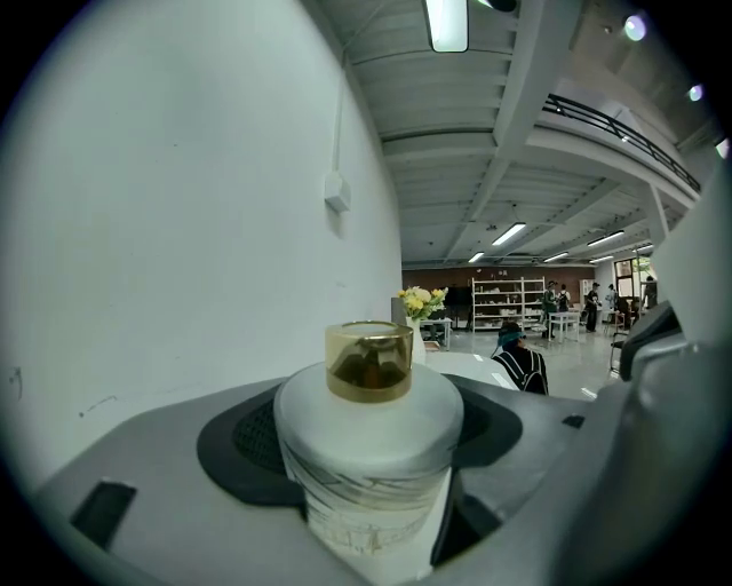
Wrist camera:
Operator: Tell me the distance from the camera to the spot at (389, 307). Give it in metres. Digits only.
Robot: 1.37
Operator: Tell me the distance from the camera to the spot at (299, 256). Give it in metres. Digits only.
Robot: 0.34
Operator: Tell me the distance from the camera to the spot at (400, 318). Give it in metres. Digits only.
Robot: 1.38
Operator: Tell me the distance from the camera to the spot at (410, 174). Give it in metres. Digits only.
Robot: 1.91
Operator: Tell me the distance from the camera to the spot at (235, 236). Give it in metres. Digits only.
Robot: 0.20
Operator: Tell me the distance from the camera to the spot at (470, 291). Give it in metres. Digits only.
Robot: 5.20
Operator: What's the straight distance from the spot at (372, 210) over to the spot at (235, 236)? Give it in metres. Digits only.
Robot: 0.84
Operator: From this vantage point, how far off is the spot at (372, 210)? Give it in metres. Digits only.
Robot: 0.91
